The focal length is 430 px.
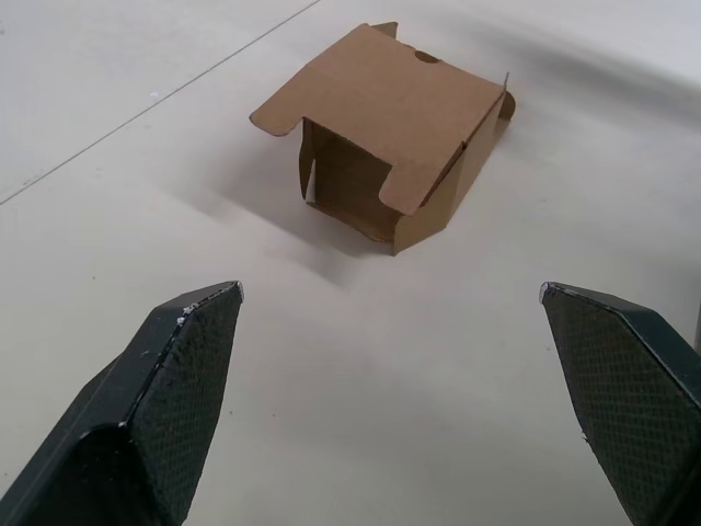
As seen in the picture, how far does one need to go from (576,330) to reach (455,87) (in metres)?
0.209

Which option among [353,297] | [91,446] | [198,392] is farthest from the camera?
[353,297]

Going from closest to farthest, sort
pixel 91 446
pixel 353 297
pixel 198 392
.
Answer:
1. pixel 91 446
2. pixel 198 392
3. pixel 353 297

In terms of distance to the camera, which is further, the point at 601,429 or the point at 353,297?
the point at 353,297

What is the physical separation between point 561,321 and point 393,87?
7.82 inches

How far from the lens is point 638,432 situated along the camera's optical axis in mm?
67

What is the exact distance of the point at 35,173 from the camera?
277 mm

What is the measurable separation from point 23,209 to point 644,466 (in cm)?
31.6

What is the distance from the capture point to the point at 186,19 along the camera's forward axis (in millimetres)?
400

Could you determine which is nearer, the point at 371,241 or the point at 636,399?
the point at 636,399

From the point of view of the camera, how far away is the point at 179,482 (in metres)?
0.067

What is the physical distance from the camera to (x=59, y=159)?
286 millimetres

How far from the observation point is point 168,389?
6.4 cm

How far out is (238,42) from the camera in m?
0.383

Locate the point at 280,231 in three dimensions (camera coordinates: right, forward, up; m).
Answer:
(-0.043, 0.265, 0.017)

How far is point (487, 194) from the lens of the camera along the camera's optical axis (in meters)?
0.302

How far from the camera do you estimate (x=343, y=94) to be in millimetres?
247

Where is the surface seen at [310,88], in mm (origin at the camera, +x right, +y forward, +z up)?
(-23, 248, 97)

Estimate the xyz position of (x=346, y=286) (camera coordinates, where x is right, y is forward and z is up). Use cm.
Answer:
(-0.3, 24.8, -1.5)

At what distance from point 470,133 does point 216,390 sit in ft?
0.666

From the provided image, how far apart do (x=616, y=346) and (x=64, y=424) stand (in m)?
0.085

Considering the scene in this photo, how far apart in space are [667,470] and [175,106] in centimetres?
35.0

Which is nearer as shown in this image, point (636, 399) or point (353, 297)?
point (636, 399)
